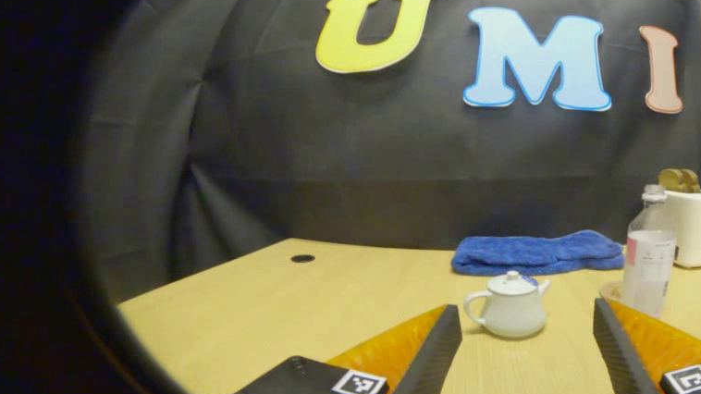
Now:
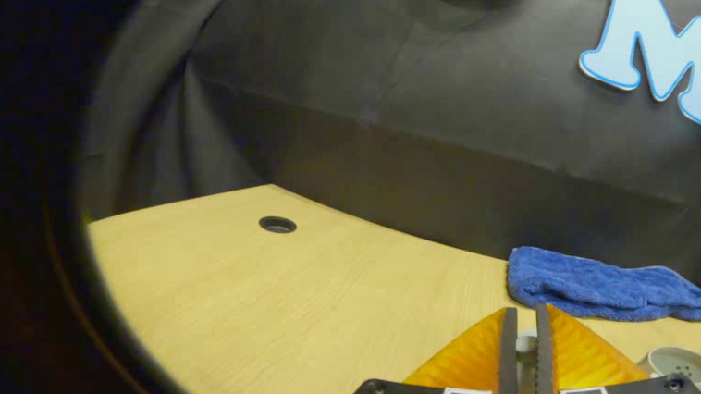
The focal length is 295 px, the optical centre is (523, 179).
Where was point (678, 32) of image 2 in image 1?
[542, 41]
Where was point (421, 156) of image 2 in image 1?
[381, 194]
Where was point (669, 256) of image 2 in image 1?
[595, 220]
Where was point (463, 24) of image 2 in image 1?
[378, 95]
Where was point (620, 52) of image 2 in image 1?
[493, 78]
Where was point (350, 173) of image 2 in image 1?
[341, 217]
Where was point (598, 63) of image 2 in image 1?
[478, 93]
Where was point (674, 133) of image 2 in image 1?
[560, 124]
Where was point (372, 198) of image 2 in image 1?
[360, 229]
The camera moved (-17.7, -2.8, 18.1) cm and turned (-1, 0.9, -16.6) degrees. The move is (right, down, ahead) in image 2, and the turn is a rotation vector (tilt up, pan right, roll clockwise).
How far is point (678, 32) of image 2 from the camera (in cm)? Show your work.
Same point in image 1: (542, 41)
Lens distortion: too large to triangulate
Estimated depth ≈ 51.0 cm
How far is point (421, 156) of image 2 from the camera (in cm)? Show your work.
Same point in image 1: (381, 194)
Lens distortion: too large to triangulate
Estimated depth ≈ 46.1 cm
